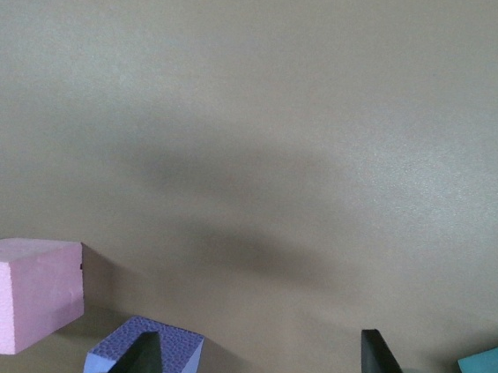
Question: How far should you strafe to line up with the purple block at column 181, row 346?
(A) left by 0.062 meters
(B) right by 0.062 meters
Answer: A

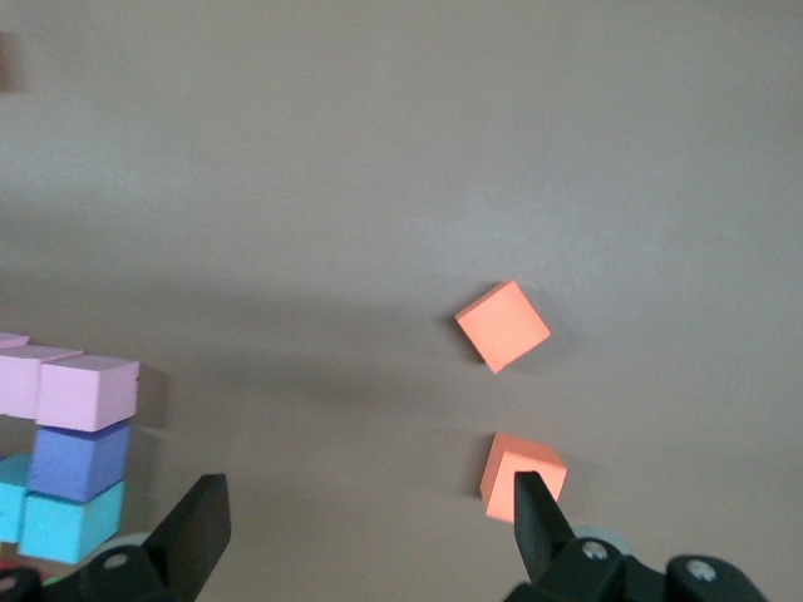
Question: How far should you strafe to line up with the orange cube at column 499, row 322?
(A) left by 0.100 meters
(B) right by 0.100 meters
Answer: B

